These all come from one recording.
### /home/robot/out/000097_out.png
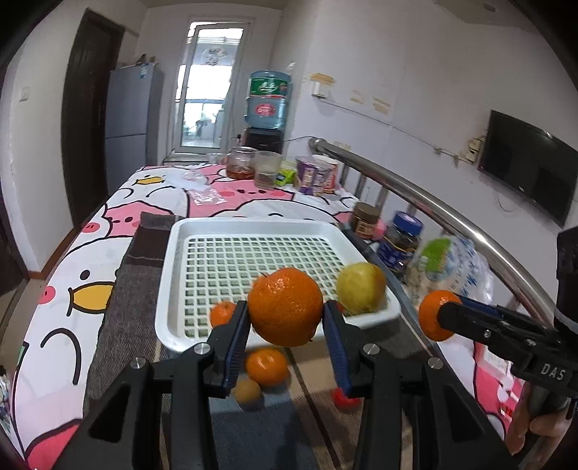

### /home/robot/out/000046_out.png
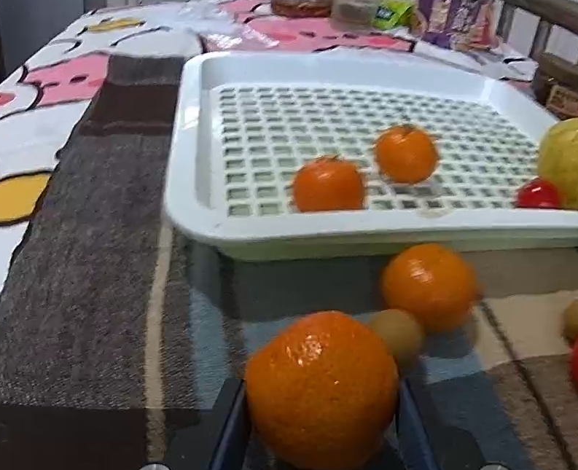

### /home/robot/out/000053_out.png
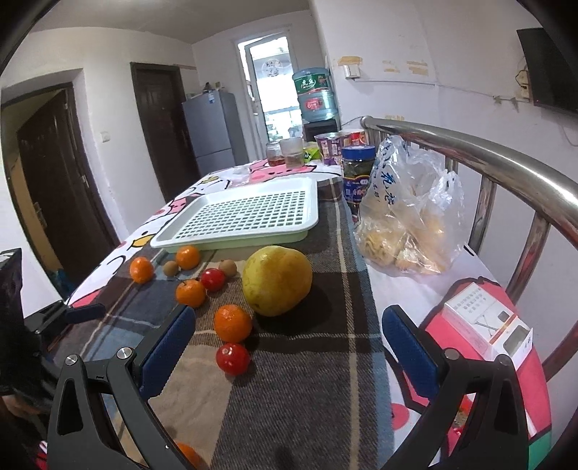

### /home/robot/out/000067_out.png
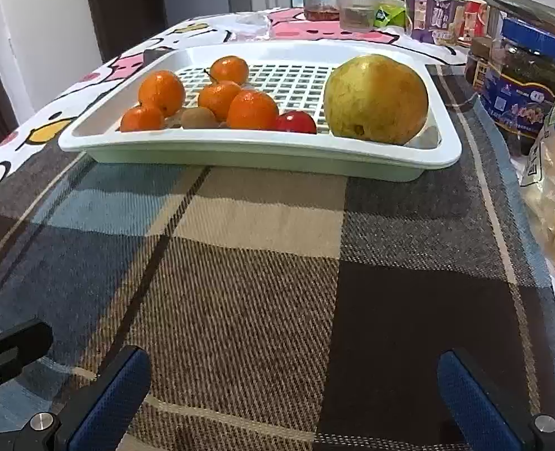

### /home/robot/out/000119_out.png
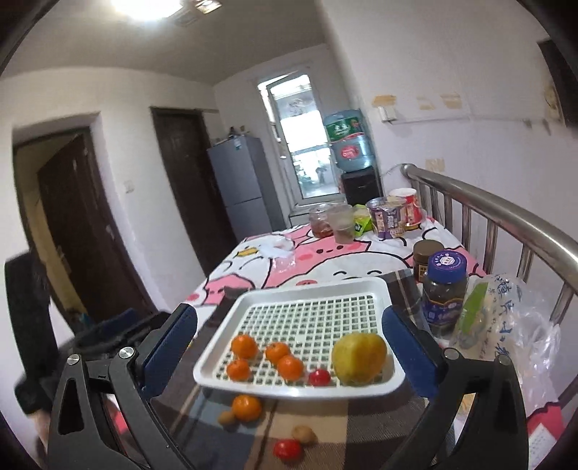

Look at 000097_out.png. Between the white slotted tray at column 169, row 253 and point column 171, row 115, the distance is 278.0 centimetres.
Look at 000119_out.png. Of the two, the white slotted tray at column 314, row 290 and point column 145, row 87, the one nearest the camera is the white slotted tray at column 314, row 290.
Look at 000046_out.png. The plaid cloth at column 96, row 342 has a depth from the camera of 16.9 centimetres.
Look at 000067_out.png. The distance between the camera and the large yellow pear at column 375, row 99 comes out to 18.8 centimetres.
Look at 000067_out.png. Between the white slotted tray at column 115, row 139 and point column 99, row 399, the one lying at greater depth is the white slotted tray at column 115, row 139.
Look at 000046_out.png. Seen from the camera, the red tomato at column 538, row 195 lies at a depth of 22.8 centimetres.
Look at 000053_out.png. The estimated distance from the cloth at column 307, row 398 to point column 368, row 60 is 147.2 centimetres.
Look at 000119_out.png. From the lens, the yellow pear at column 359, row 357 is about 22.1 centimetres away.
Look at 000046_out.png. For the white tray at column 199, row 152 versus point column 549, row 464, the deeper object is the white tray at column 199, row 152.
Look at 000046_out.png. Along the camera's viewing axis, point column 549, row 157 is 24.5 centimetres out.
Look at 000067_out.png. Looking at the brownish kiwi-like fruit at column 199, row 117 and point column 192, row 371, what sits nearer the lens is point column 192, row 371.
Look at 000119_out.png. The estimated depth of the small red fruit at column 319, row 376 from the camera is 24.6 centimetres.
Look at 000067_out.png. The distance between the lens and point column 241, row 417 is 12.1 centimetres.
